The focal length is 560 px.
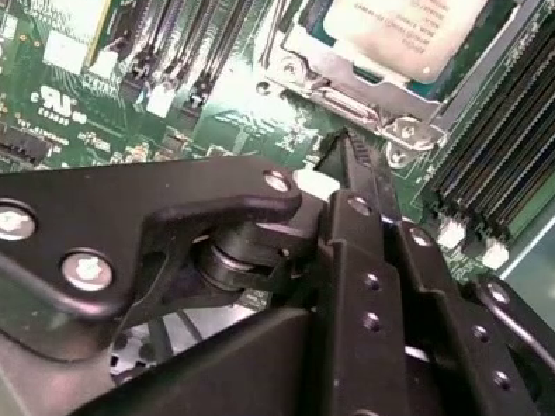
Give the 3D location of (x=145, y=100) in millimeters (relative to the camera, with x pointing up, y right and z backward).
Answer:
(36, -44, -190)

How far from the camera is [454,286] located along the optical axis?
4.49 inches

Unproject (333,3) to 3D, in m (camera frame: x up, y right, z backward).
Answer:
(0.065, 0.018, -0.175)

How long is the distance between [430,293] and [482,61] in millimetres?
114

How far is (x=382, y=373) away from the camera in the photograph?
0.248 feet

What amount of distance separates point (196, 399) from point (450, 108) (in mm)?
159

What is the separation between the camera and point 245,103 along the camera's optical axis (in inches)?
8.01

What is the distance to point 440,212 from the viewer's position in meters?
0.207

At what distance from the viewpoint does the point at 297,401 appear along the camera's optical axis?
0.075m

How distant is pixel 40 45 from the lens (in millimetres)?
198

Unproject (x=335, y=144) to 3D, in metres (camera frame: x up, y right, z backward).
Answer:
(0.019, 0.017, -0.166)

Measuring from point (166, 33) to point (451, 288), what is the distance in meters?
0.129

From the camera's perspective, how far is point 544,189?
20.9cm

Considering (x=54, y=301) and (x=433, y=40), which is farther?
(x=433, y=40)

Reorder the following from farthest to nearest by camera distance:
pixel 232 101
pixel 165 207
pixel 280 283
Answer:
pixel 232 101, pixel 280 283, pixel 165 207

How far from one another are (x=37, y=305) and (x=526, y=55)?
175 millimetres

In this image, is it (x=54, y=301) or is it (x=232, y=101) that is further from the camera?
(x=232, y=101)

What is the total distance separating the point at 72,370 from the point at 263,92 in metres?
0.144

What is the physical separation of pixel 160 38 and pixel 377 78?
74mm

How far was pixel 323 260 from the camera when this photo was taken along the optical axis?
10.2cm

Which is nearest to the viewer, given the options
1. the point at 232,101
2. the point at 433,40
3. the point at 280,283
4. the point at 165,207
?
the point at 165,207

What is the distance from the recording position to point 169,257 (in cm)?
10.3
